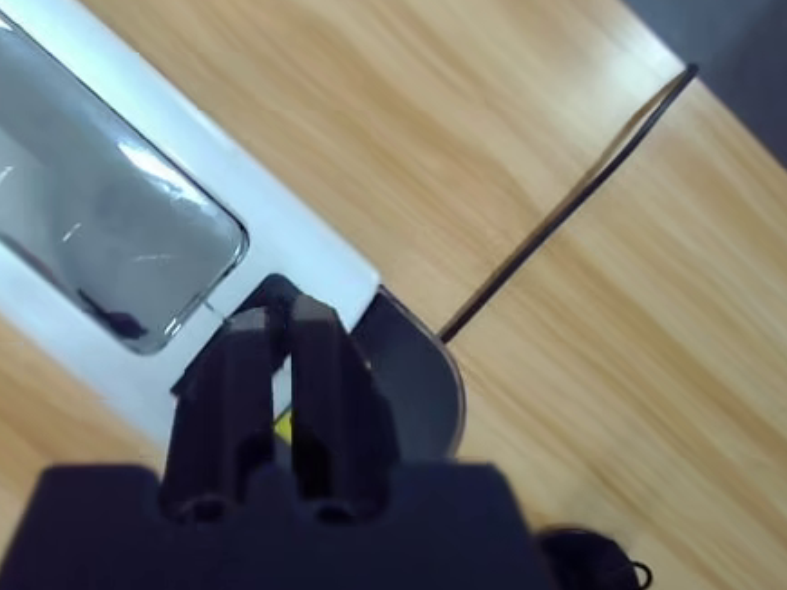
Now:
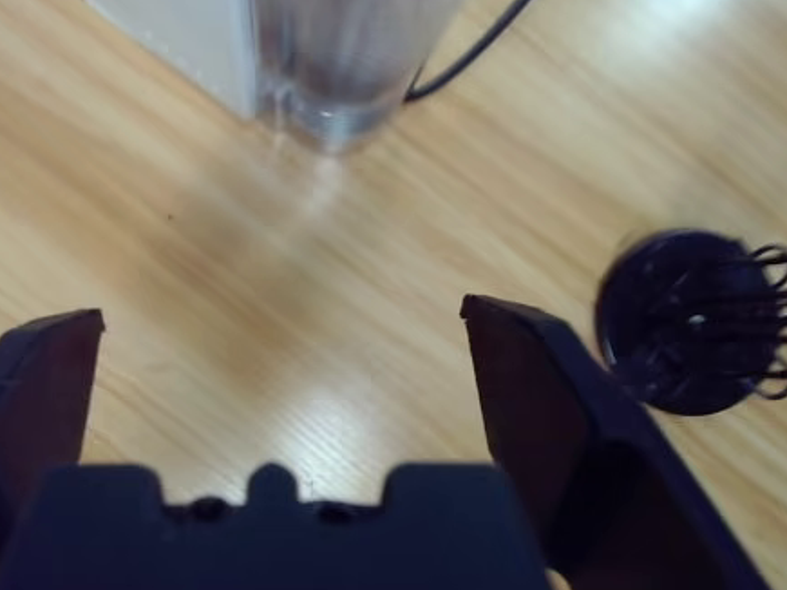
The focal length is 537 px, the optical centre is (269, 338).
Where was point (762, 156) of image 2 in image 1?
[643, 466]
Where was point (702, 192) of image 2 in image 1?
[589, 495]
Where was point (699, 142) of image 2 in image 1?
[590, 452]
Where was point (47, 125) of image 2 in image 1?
[35, 407]
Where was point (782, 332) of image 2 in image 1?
out of view
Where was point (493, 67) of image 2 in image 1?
hidden
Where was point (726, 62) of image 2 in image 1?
[621, 385]
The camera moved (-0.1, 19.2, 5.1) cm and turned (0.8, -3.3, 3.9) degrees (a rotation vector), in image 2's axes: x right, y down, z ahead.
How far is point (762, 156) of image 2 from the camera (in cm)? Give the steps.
In image 1: (643, 466)
Lens distortion: too large to triangulate
Depth by eye ~ 32.3 cm
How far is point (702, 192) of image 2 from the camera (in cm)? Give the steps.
In image 1: (589, 495)
Lens distortion: small
Corrected for the turn = (589, 495) rotated by (-0.8, 3.3, -3.9) degrees = (645, 485)
Disparity in y = 485 - 192 = 293 px
Pixels from centre = 485 - 338 = 147 px
Depth = (focal length * move down - pixels from centre * move ahead) / disparity = (537 * 19.2 - 147 * 5.1) / 293 = (10310.4 - 749.7) / 293 = 9560.7 / 293 = 32.6 cm
